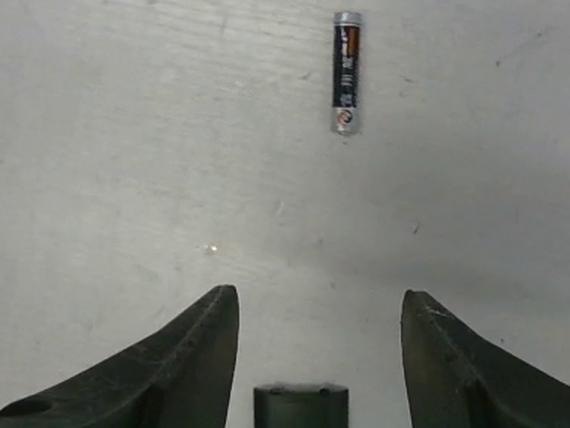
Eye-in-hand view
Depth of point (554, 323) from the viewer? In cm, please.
approx. 22.7 centimeters
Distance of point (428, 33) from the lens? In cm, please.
approx. 21.2 centimeters
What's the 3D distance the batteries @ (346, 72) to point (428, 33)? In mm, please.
approx. 34 millimeters
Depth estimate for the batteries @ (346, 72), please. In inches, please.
approx. 8.3 inches
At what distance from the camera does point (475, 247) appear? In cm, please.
approx. 22.5 centimeters
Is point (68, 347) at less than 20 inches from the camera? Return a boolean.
true
